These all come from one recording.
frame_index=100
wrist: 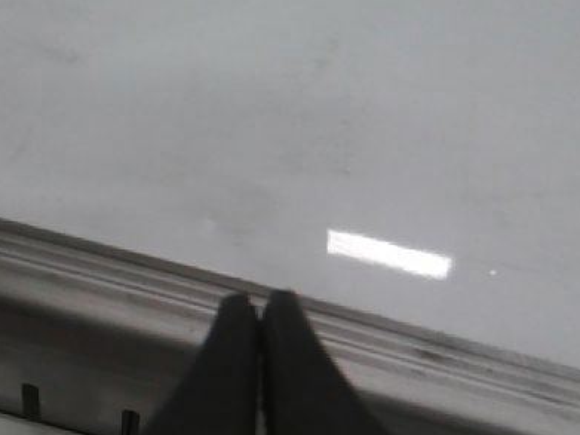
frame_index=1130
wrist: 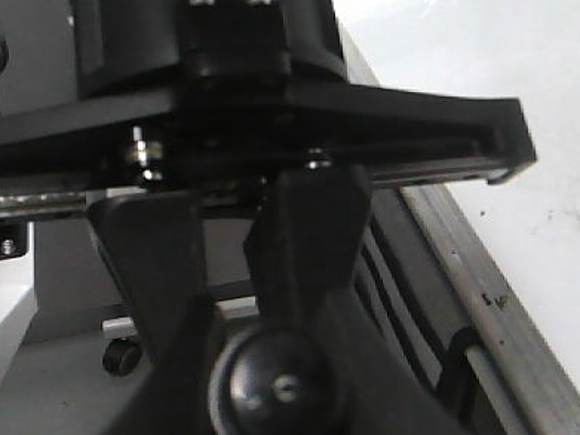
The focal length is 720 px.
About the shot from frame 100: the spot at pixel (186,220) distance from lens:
18.0 cm.
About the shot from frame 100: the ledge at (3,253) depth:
17.8 cm.
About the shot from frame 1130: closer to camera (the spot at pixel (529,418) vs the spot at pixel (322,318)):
The spot at pixel (322,318).
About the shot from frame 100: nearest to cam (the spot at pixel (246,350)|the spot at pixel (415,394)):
The spot at pixel (246,350).
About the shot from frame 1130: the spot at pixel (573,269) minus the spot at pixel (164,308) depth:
14.0 cm.
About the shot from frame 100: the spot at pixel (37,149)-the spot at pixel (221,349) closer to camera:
The spot at pixel (221,349).
